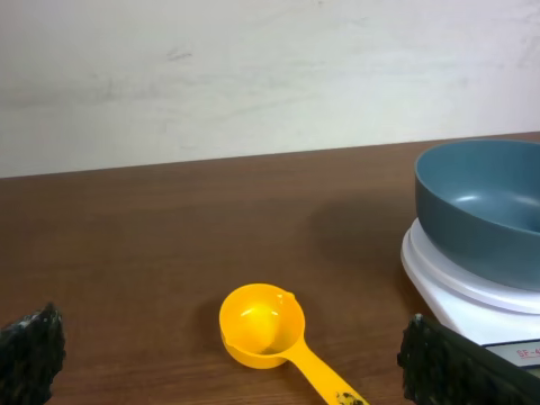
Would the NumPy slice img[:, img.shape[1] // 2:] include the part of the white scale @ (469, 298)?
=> yes
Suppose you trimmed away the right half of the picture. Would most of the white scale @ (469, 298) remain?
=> no
